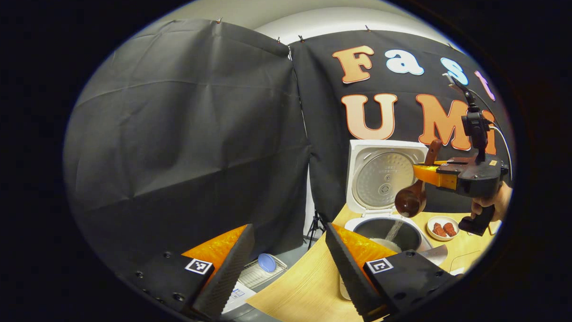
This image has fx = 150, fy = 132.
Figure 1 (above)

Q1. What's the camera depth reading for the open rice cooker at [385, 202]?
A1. Approx. 36.7 cm

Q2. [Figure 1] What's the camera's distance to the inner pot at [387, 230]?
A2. Approx. 35.4 cm

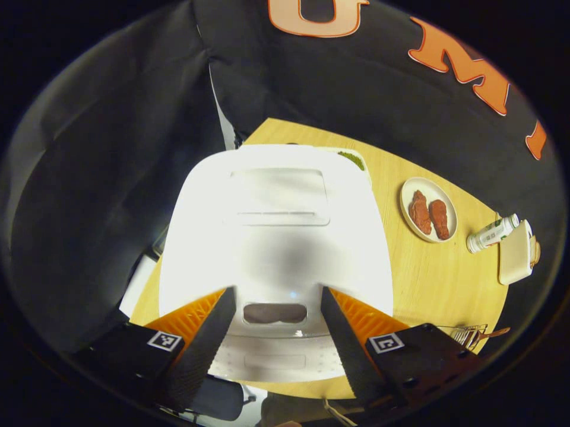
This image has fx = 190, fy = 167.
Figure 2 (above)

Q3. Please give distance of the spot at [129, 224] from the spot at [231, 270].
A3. Approx. 71.7 cm

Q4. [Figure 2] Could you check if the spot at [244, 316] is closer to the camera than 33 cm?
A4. Yes

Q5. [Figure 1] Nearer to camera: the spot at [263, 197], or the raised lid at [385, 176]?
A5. The raised lid at [385, 176]

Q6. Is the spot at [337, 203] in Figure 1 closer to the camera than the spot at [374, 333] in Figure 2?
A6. No

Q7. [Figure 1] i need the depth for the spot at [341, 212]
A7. Approx. 71.2 cm

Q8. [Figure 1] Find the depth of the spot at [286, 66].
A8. Approx. 91.3 cm

